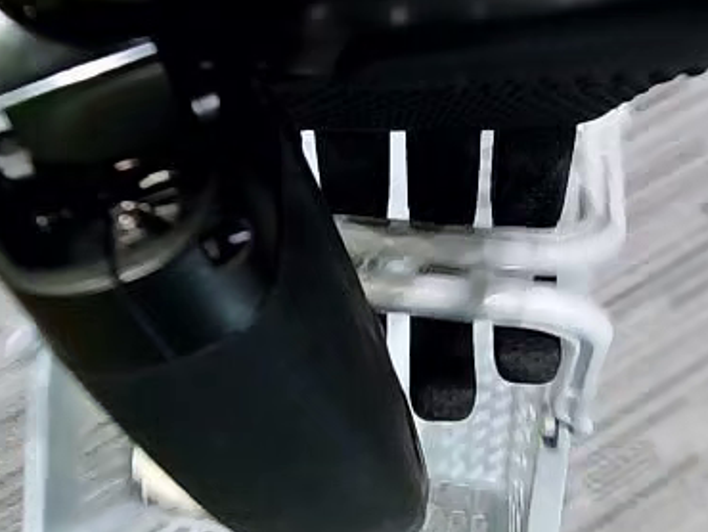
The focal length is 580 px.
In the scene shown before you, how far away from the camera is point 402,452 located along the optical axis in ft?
0.25

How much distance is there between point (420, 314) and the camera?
0.12m

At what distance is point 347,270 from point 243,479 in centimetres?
2.7

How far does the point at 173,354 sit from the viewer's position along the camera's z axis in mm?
55

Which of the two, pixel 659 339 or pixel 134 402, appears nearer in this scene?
pixel 134 402

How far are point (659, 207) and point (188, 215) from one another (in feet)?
2.17

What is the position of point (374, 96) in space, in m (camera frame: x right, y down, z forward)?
(0.002, -0.019, 0.065)

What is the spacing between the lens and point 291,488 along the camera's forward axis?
0.222ft

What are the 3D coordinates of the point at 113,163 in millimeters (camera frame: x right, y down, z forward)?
(-23, -10, 58)

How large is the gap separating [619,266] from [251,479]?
60.8cm

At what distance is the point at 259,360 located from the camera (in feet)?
0.19

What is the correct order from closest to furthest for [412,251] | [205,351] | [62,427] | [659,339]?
[205,351], [412,251], [62,427], [659,339]

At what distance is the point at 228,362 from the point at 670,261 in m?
0.65

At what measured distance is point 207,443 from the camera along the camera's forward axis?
6.2cm

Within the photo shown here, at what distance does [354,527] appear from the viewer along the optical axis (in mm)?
75

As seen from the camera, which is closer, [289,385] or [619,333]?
[289,385]

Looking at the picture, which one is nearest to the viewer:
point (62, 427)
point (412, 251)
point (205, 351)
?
point (205, 351)

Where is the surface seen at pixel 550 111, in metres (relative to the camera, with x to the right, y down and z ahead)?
(0.025, -0.019, 0.073)

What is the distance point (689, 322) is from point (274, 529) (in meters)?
0.62

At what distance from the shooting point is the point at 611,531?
527 mm

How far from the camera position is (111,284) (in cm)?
5.2

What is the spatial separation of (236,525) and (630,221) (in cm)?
62.7

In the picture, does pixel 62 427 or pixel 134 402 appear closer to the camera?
pixel 134 402
